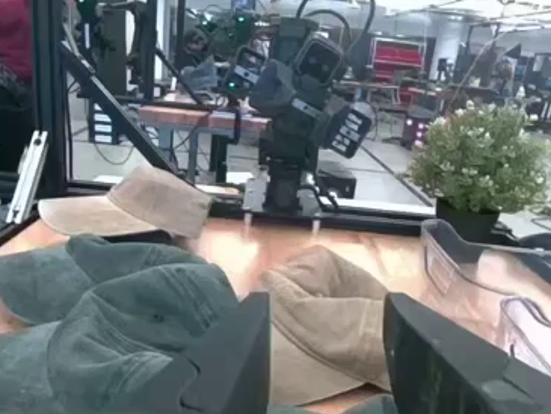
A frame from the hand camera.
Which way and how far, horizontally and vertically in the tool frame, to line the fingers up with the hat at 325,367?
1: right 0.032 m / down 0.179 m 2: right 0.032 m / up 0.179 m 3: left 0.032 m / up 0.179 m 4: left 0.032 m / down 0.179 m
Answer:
1
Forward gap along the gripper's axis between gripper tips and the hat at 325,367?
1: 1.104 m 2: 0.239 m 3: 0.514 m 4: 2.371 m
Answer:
2
